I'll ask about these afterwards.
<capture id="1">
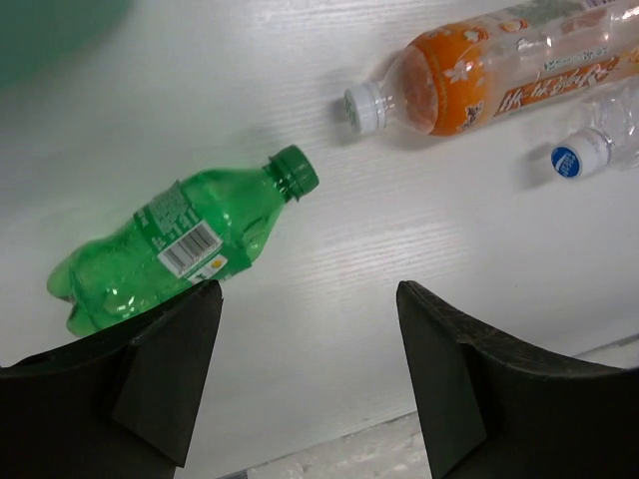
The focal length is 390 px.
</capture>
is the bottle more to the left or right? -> left
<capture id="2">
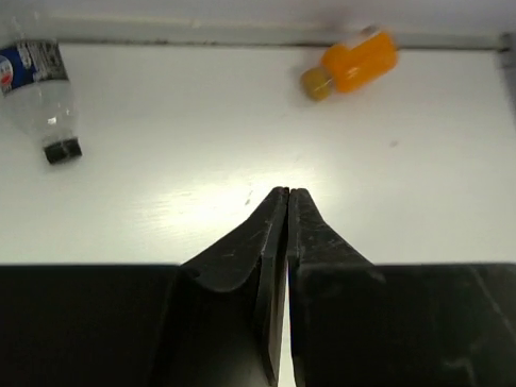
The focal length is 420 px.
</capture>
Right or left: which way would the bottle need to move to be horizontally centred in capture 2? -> left
